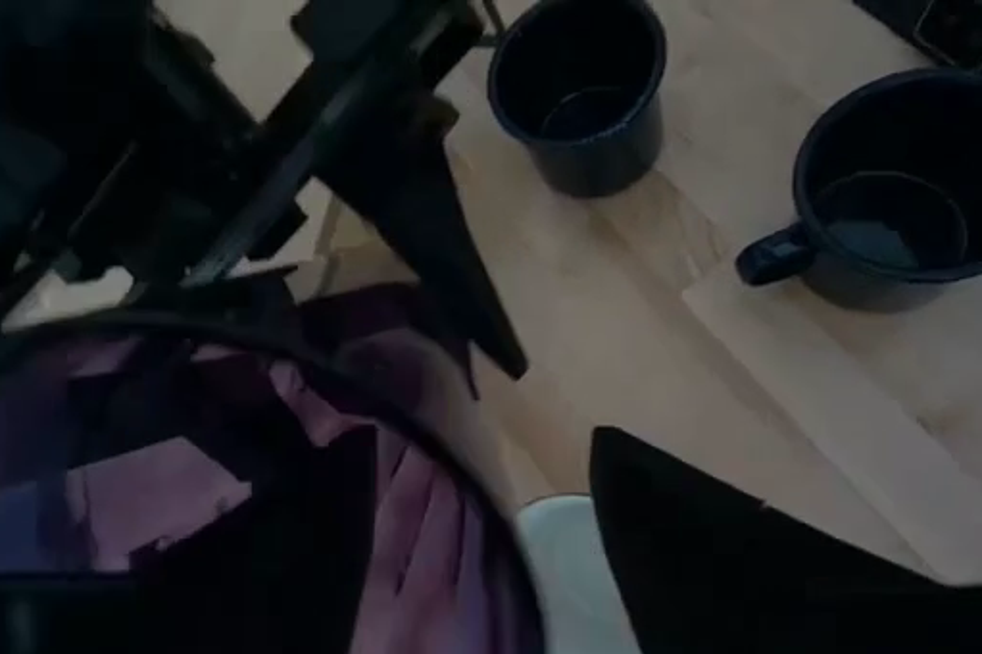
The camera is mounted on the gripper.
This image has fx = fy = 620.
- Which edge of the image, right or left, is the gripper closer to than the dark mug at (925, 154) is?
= left
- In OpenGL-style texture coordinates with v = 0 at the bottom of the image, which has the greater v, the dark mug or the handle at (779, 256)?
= the dark mug
